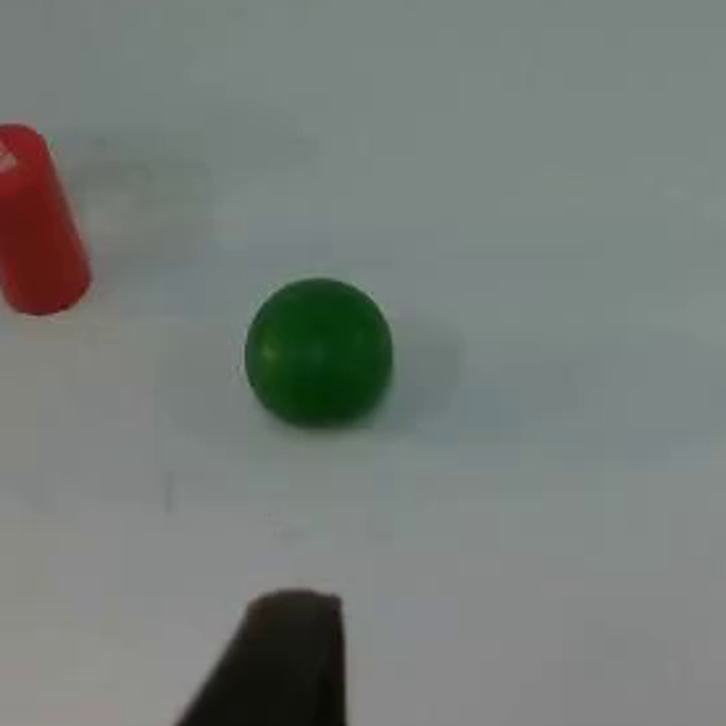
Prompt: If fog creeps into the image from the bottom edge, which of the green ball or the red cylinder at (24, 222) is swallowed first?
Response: The green ball

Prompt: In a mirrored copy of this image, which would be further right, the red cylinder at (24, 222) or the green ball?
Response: The red cylinder

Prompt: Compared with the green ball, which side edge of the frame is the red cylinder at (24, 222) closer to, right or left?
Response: Left

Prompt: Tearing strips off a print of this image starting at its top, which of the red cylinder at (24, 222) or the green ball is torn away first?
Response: The red cylinder

